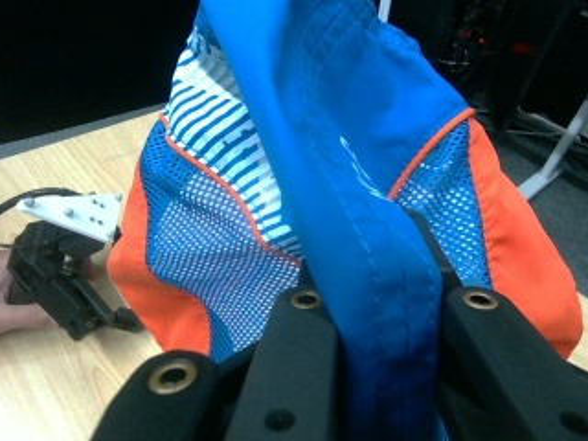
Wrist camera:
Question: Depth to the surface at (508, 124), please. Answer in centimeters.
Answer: 186 cm

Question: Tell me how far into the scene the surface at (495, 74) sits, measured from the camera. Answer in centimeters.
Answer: 188 cm

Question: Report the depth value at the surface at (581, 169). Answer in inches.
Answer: 67 in

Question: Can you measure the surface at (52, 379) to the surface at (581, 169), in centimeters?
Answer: 206 cm

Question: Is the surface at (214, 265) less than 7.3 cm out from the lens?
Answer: no

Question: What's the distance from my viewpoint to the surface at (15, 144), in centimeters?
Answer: 147 cm

